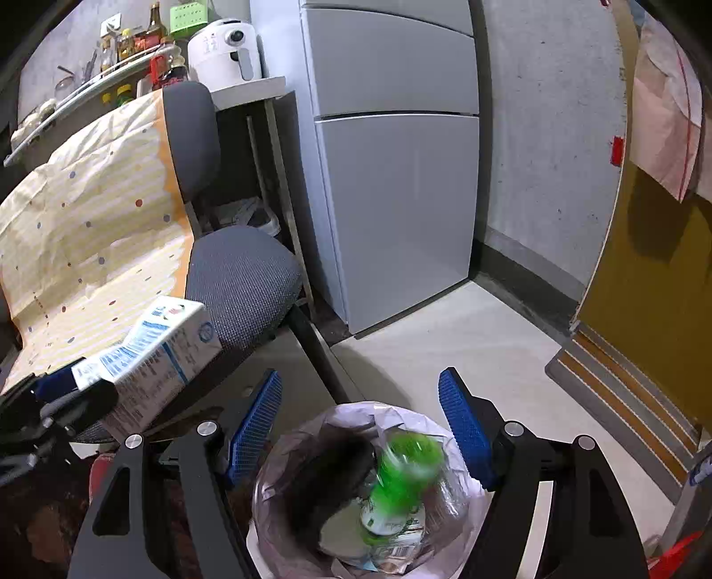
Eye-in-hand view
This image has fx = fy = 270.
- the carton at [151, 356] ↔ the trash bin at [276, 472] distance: 24.2 cm
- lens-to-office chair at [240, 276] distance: 28.0 cm
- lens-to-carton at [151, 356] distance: 12.9 cm
